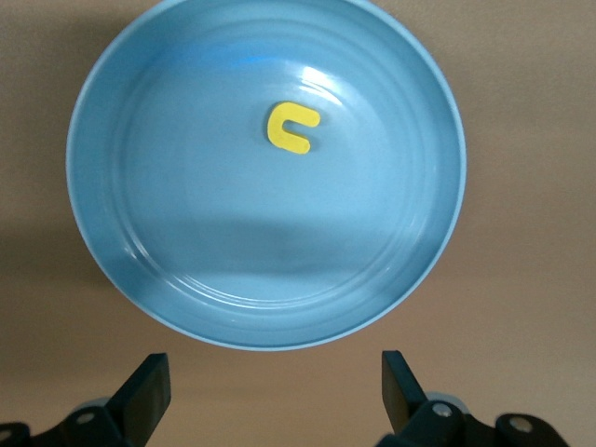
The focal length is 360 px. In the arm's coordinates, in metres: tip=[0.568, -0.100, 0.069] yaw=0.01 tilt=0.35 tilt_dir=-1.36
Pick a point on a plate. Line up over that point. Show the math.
Plate: at (264, 228)
Where the gripper would land: (273, 273)
Offset right in the image ≈ -0.005 m
Offset up in the image ≈ 0.032 m
Image right, in the arm's axes = (cos(yaw), sin(yaw)) = (cos(0.01), sin(0.01)) = (1.000, 0.010)
Image up, in the arm's axes = (-sin(yaw), cos(yaw)) = (-0.010, 1.000)
Move = offset right × image right + offset up × image up = -0.005 × (1.000, 0.010) + 0.032 × (-0.010, 1.000) = (-0.005, 0.032) m
New position = tip + move = (0.568, -0.100) + (-0.005, 0.032) = (0.563, -0.068) m
Length of the move = √((-0.005)² + 0.032²) = 0.032 m
Lined up before the move (within 0.02 m)? 0.032 ≥ 0.02, so no
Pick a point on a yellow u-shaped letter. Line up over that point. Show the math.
Yellow u-shaped letter: at (286, 140)
Where the gripper would land: (273, 273)
Offset right in the image ≈ 0.010 m
Offset up in the image ≈ 0.085 m
Image right, in the arm's axes = (cos(yaw), sin(yaw)) = (cos(0.01), sin(0.01)) = (1.000, 0.010)
Image up, in the arm's axes = (-sin(yaw), cos(yaw)) = (-0.010, 1.000)
Move = offset right × image right + offset up × image up = 0.010 × (1.000, 0.010) + 0.085 × (-0.010, 1.000) = (0.009, 0.085) m
New position = tip + move = (0.568, -0.100) + (0.009, 0.085) = (0.577, -0.015) m
Length of the move = √(0.009² + 0.085²) = 0.085 m
Lined up before the move (within 0.02 m)? 0.085 ≥ 0.02, so no
